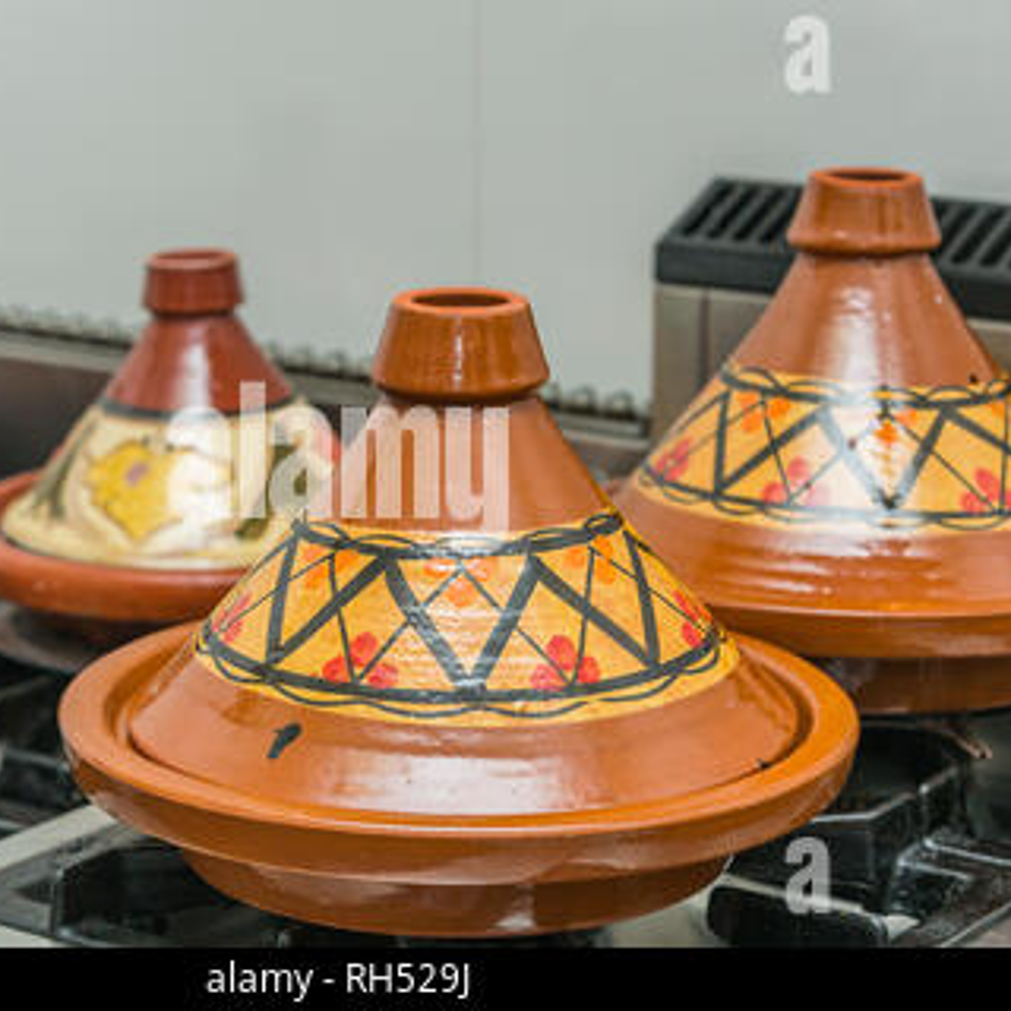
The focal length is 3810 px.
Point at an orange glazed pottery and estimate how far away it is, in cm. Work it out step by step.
Location: (459, 680)
Edges: (74, 680), (851, 706)
Size in the image = sqrt((851 - 74)^2 + (706 - 680)^2) = 777 px
Real size: about 26.9 cm
Depth = focal length * real size / size in the image = 3810 * 26.9 / 777 = 131.9 cm
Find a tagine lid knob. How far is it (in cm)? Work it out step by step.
Location: (459, 345)
Edges: (380, 345), (541, 349)
Size in the image = sqrt((541 - 380)^2 + (349 - 345)^2) = 161 px
Real size: about 5.6 cm
Depth = focal length * real size / size in the image = 3810 * 5.6 / 161 = 132.5 cm
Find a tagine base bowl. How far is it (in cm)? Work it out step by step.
Location: (447, 848)
Edges: (80, 785), (826, 804)
Size in the image = sqrt((826 - 80)^2 + (804 - 785)^2) = 746 px
Real size: about 25.0 cm
Depth = focal length * real size / size in the image = 3810 * 25.0 / 746 = 127.7 cm
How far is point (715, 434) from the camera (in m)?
1.529
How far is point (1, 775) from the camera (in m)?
1.628
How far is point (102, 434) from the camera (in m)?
1.730
